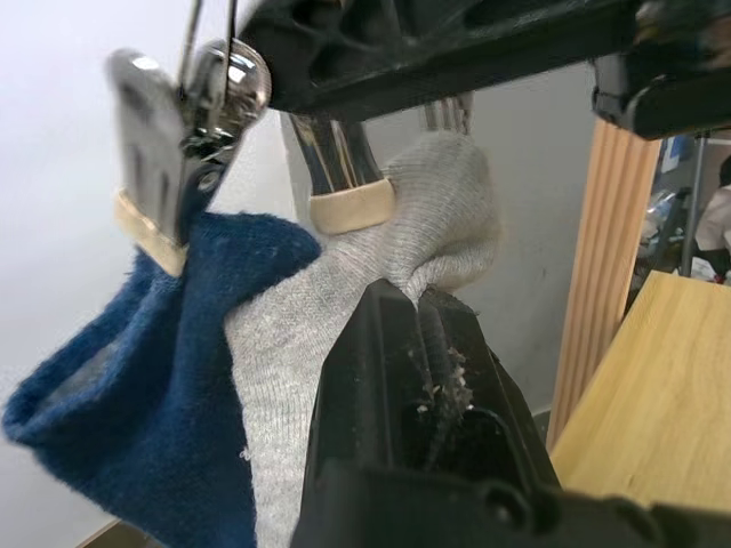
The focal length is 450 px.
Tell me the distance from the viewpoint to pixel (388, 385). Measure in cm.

Around 6.5 cm

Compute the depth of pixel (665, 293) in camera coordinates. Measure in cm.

Around 40.9 cm

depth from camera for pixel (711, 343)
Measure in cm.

Around 34.0 cm

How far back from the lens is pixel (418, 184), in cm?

Around 10.4 cm

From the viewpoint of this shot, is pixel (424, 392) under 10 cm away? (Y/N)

Y

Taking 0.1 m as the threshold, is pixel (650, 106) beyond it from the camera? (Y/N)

N

